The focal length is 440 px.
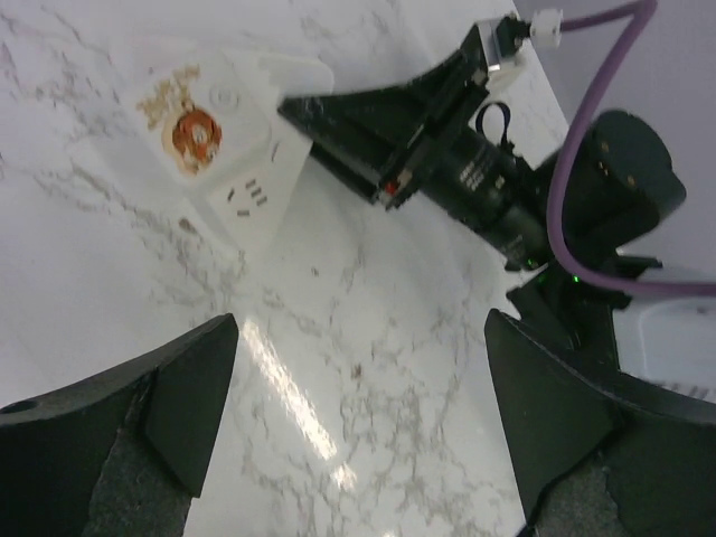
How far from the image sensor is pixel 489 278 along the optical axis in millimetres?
411

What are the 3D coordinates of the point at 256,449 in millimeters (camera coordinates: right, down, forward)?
(-75, 124, 302)

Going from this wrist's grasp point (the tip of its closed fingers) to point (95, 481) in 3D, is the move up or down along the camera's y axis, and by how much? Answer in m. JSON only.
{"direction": "down", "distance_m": 0.017}

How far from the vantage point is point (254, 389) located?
304 mm

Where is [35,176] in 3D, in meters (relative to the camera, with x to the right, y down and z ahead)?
(-0.193, -0.055, 0.255)

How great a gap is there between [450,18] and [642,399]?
1.402 feet

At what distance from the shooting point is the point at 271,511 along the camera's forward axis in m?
0.303

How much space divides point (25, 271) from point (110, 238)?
0.155ft

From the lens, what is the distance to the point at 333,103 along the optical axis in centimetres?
28.2

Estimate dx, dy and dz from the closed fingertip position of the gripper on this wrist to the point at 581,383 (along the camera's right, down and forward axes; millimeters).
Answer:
(45, 4, -63)

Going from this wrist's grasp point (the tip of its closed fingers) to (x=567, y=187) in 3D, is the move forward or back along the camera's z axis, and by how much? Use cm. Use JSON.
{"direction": "forward", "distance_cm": 9.9}

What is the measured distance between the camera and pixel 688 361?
0.782 feet

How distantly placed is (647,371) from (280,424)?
23.8 cm

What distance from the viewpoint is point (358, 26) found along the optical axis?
0.365 meters

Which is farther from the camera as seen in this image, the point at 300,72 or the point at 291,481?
the point at 291,481

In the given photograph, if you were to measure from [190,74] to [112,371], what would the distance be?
0.740ft

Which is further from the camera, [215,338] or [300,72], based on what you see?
[300,72]

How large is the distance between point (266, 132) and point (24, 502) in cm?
24.9

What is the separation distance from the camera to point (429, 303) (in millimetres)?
377

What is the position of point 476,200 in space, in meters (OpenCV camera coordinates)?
(0.074, -0.046, 0.292)

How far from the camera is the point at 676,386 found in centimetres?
24.8

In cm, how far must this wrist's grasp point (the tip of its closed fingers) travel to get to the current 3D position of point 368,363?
20.5

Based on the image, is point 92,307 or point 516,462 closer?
point 516,462

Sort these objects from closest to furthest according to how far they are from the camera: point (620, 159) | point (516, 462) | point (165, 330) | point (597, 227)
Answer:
point (516, 462) < point (620, 159) < point (597, 227) < point (165, 330)

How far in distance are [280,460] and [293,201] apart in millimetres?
187

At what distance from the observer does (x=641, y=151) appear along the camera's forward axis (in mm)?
235

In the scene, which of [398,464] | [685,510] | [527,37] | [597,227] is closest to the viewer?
[685,510]
